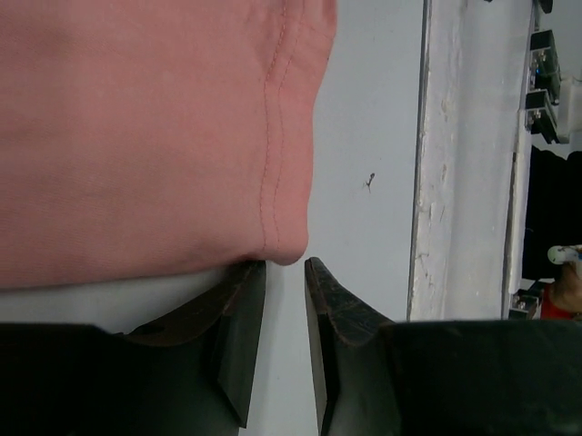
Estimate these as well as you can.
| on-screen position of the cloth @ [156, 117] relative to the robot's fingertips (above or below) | Above. |
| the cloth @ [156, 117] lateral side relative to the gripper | Left. |
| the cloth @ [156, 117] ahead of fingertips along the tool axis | 1.0cm. |
